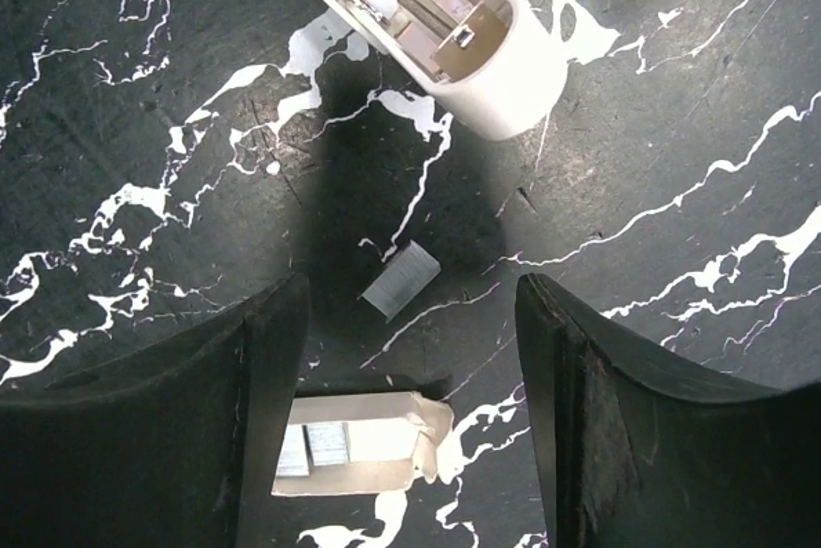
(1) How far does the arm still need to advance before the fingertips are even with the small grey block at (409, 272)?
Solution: 15 mm.
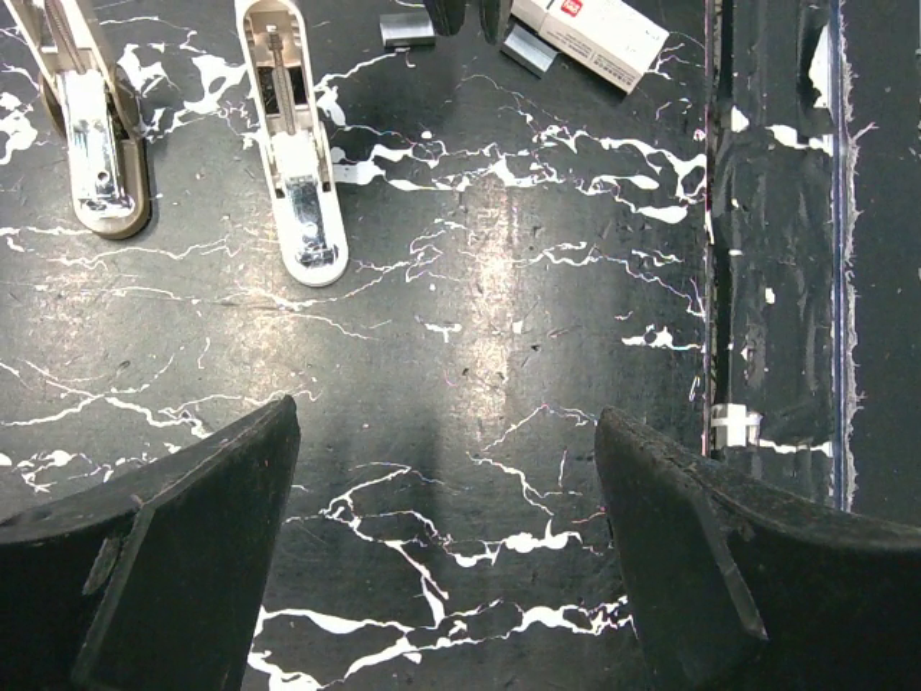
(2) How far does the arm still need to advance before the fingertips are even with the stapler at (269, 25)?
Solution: 122 mm.
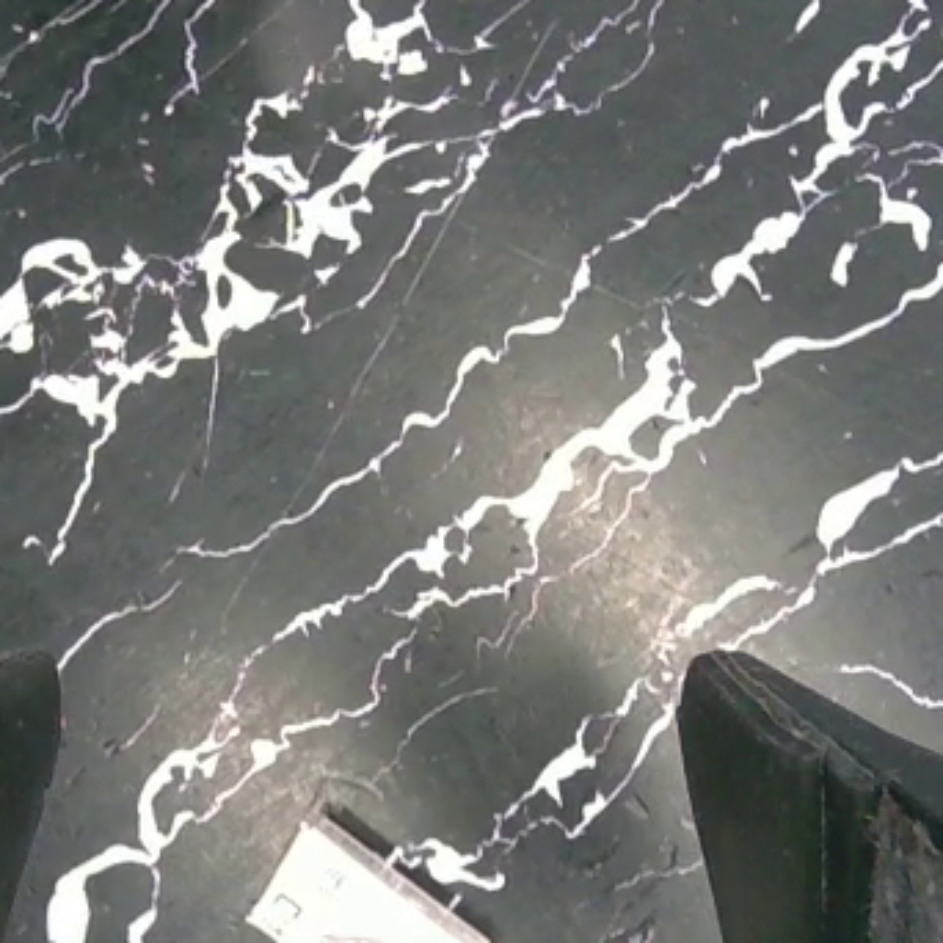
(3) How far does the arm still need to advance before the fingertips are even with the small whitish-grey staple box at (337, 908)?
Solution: 19 mm.
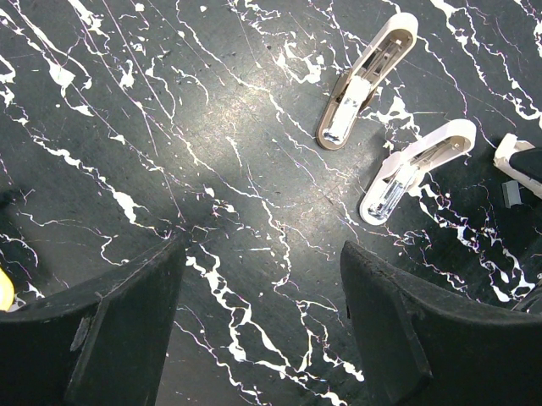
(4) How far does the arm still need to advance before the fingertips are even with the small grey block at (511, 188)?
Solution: 139 mm.
